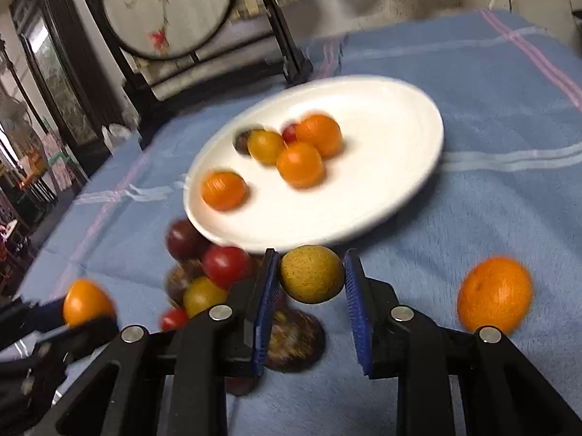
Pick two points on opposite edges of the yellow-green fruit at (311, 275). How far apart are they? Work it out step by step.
Actual size: about 2.4 cm
Edge pixels: (311, 245), (311, 304)
Apparent size = 304 - 245 = 59 px
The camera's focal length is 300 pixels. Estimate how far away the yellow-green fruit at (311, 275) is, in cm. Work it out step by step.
Distance from the camera = focal length * actual size / apparent size = 300 * 2.4 / 59 = 12.2 cm
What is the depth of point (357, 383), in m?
0.135
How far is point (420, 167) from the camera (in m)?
0.207
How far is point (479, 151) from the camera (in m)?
0.232
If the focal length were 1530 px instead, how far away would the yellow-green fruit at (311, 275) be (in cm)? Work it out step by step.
Distance from the camera = focal length * actual size / apparent size = 1530 * 2.4 / 59 = 62.2 cm
